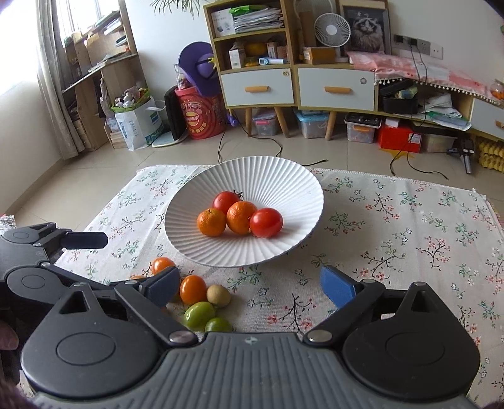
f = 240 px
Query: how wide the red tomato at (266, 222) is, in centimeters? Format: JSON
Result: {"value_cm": 3.7}
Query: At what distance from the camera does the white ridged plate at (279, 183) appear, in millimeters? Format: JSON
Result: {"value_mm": 338}
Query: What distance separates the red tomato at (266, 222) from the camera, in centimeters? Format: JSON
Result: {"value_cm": 25.4}
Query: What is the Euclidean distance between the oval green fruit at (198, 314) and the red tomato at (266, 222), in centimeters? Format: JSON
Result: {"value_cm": 12.1}
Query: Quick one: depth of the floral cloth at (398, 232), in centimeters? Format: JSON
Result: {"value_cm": 26.6}
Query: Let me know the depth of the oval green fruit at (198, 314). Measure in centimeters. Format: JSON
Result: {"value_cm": 21.2}
